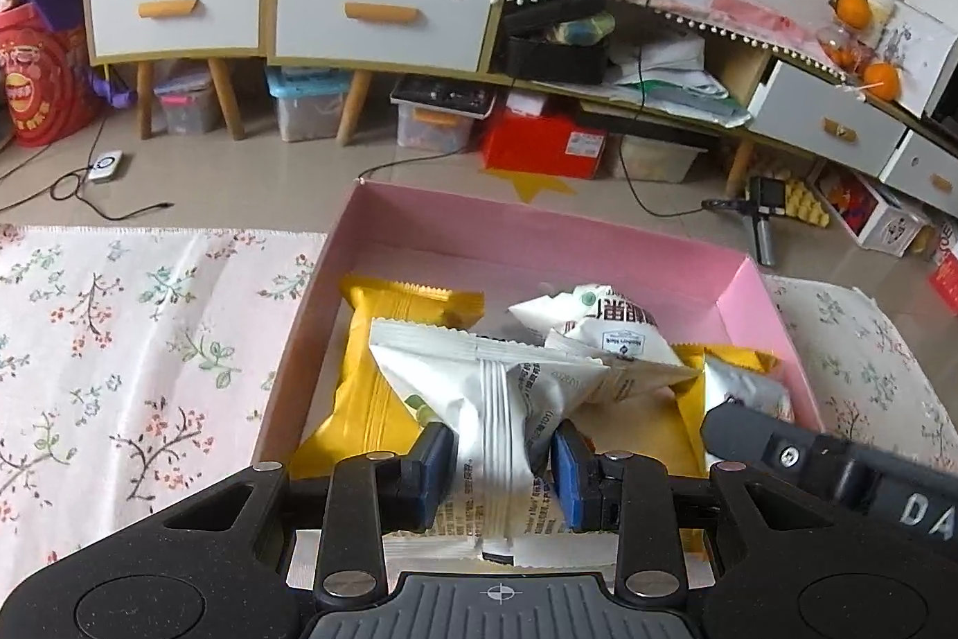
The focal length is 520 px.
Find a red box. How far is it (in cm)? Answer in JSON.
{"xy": [544, 144], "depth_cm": 96.8}
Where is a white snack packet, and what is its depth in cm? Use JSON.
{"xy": [496, 404], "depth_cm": 13.0}
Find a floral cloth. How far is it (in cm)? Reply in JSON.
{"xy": [86, 355], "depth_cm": 20.8}
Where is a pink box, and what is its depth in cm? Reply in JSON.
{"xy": [535, 238], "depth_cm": 30.8}
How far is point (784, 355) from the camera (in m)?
0.255
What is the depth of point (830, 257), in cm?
111.5
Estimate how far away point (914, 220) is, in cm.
112.1
